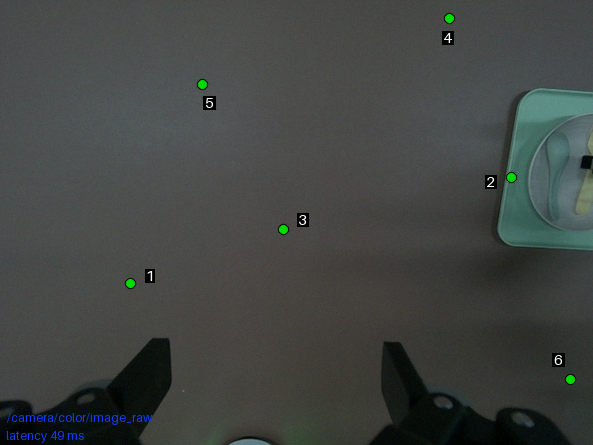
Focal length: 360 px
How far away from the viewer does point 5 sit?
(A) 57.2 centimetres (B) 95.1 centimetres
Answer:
A
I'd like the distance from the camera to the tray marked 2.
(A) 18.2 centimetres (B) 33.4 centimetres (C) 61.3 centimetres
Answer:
C
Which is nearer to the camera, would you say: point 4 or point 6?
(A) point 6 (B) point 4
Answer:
B
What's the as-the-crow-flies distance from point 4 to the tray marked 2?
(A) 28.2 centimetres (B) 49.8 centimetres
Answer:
A
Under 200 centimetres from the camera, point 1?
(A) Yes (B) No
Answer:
A
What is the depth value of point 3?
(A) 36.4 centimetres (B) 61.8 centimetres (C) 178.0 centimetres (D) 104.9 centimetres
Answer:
B
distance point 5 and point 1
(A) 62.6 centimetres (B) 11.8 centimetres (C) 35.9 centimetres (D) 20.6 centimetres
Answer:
C
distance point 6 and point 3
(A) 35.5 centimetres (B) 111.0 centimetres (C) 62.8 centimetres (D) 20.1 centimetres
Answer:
C
